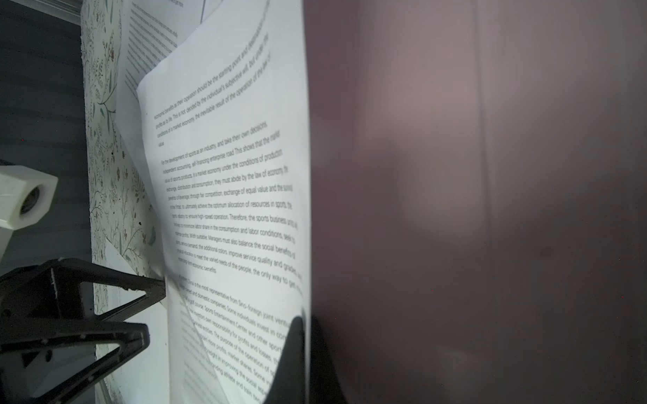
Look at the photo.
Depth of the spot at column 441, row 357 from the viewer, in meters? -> 0.068 meters
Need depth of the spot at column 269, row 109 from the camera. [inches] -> 3.7 inches
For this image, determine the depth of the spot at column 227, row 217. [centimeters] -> 12.5 centimeters
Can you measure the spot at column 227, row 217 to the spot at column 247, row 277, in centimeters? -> 3.2 centimeters
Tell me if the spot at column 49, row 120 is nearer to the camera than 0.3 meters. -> no
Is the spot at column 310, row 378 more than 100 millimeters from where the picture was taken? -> no
